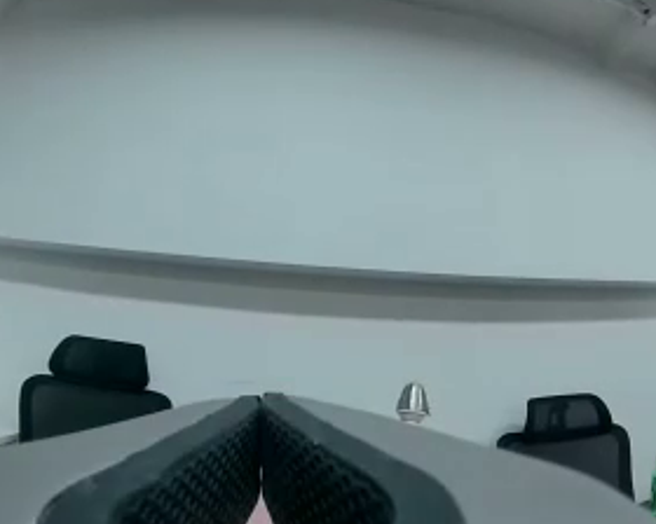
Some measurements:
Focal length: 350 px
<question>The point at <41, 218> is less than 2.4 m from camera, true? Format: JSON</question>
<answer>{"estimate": true}</answer>
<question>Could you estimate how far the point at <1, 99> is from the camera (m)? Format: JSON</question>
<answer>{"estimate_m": 1.205}</answer>
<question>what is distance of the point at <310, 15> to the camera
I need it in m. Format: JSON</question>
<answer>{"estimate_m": 1.664}</answer>
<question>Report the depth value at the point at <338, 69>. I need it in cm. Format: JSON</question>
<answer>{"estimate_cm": 157.0}</answer>
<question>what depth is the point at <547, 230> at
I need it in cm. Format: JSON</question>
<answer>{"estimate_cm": 152.0}</answer>
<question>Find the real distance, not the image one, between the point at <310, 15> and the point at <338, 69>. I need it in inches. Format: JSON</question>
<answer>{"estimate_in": 17.5}</answer>
